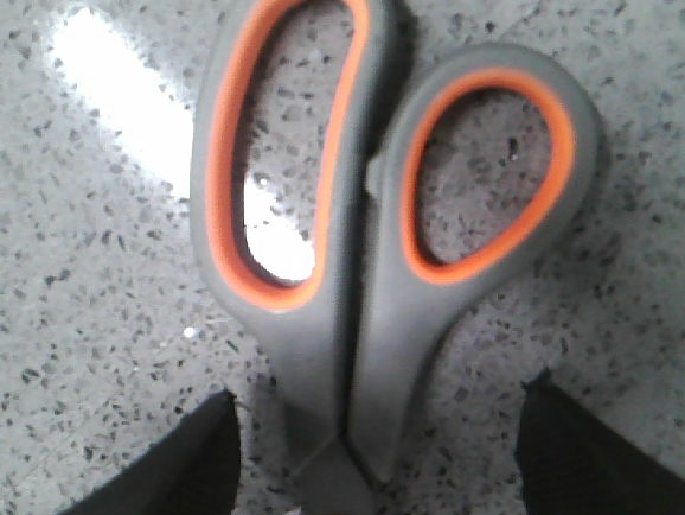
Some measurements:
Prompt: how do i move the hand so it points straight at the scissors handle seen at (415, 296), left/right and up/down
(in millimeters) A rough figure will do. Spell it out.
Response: Right: six millimetres / up: twenty-five millimetres

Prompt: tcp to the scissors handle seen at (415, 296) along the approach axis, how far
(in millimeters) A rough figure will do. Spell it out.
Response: Ten millimetres

